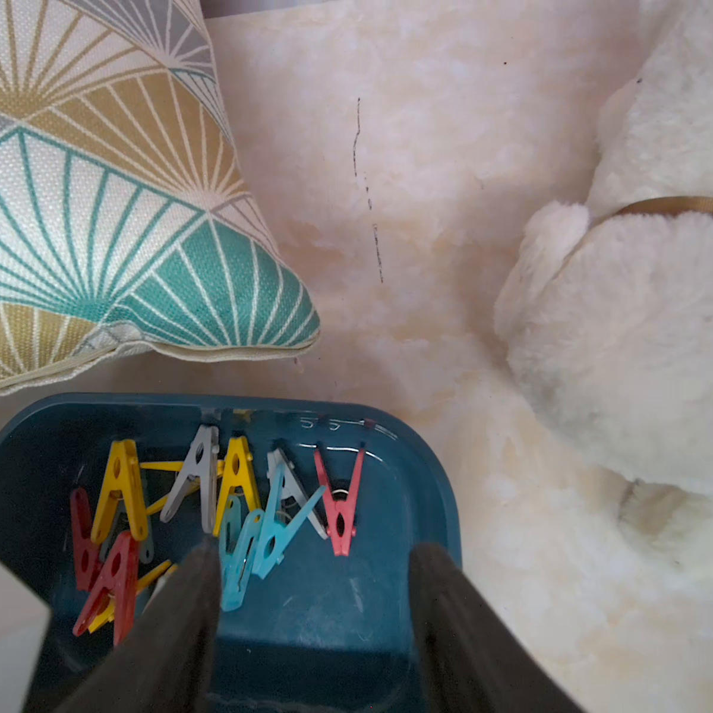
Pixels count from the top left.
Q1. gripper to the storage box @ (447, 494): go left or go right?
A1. right

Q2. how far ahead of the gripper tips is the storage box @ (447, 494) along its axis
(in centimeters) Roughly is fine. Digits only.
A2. 7

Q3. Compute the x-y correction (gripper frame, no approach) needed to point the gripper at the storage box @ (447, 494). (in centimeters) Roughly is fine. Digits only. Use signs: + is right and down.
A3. 6, 5

